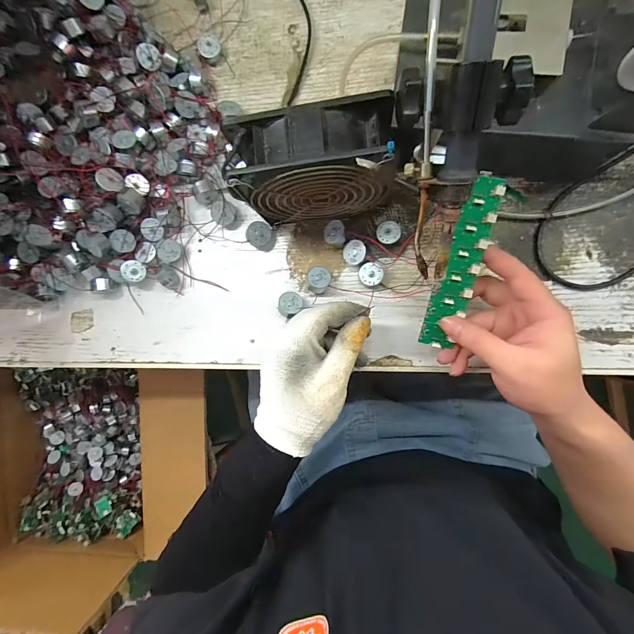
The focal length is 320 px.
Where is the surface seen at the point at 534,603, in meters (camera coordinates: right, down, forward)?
(0.152, 0.200, 0.222)

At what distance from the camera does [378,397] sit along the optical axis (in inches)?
20.03

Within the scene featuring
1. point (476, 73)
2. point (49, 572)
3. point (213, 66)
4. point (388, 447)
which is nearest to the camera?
point (476, 73)

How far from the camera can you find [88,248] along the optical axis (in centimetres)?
32.3

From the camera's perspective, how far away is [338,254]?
0.33 meters

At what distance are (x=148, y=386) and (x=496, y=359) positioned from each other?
522 millimetres

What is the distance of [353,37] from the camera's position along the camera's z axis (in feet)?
1.07

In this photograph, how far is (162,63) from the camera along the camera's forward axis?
1.095 feet

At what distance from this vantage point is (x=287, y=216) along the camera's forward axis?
30.2 cm

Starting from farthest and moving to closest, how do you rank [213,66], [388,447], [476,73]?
[388,447] > [213,66] > [476,73]

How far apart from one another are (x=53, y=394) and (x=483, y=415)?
709 millimetres

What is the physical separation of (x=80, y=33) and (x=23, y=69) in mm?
89

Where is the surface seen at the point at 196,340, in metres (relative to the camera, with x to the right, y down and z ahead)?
(-0.130, 0.025, 0.341)

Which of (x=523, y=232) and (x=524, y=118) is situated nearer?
(x=524, y=118)

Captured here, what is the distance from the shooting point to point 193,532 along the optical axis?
1.120 ft

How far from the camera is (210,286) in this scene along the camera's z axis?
1.132ft

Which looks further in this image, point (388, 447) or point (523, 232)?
point (388, 447)

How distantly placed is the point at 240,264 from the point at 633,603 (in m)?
0.43

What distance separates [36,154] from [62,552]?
2.360 ft

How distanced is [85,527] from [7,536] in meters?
0.13

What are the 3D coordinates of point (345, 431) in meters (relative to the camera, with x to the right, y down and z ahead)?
(0.038, 0.152, 0.420)

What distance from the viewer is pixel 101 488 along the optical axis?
0.59m

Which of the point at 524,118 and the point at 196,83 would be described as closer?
the point at 524,118
